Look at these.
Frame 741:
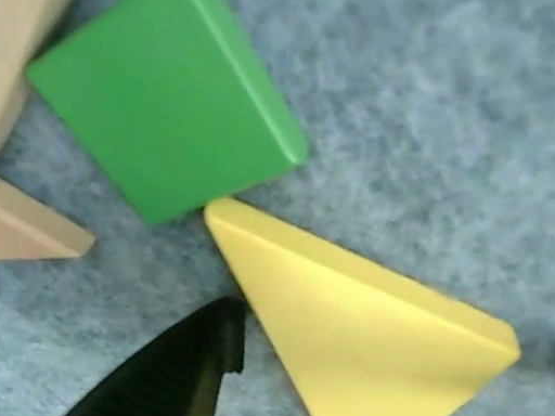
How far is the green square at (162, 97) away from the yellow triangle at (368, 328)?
60 millimetres.
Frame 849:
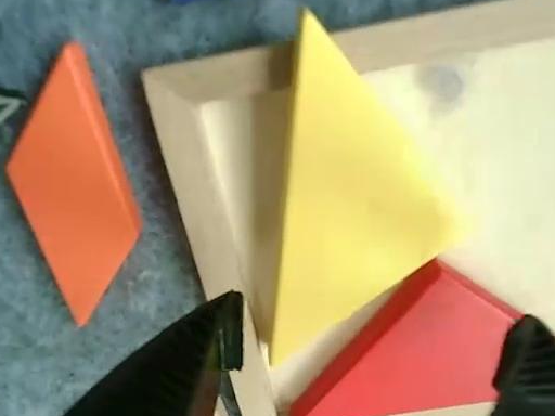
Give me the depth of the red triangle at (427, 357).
136 millimetres.
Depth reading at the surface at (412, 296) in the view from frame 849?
131 millimetres.
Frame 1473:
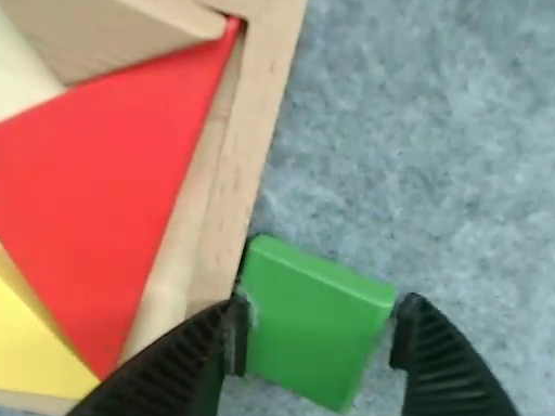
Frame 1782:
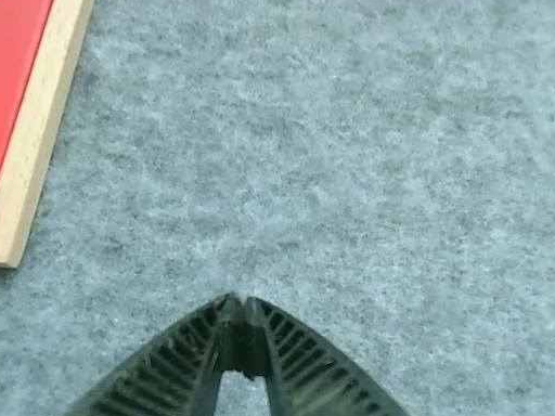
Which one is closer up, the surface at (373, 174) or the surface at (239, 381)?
The surface at (239, 381).
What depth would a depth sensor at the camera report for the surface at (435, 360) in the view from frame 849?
137 millimetres.
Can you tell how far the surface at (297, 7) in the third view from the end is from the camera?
112 millimetres.
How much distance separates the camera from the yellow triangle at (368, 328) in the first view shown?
99 millimetres.
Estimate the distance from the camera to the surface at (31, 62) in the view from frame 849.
116 millimetres.
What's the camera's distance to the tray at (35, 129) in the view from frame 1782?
153 millimetres.
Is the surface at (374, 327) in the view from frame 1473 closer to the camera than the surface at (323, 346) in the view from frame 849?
Yes.
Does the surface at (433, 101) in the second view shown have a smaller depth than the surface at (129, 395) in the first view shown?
No.
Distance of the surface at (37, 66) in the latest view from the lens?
159 millimetres.
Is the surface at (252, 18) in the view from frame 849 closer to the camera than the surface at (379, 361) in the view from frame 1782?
Yes.
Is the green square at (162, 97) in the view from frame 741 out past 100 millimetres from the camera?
No.
